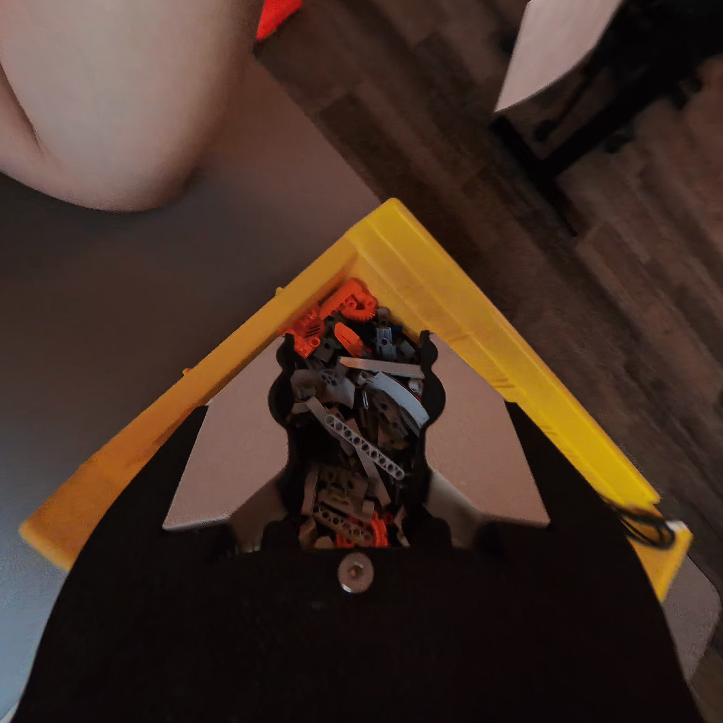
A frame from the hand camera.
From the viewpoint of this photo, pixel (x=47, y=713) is four centimetres away.
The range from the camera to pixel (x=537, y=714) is four centimetres.
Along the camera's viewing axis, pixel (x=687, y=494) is one hundred thirty centimetres out.
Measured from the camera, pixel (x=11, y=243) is twenty centimetres away.
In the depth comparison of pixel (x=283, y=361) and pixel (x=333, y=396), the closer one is pixel (x=283, y=361).
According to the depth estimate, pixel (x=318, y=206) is twenty-six centimetres from the camera.
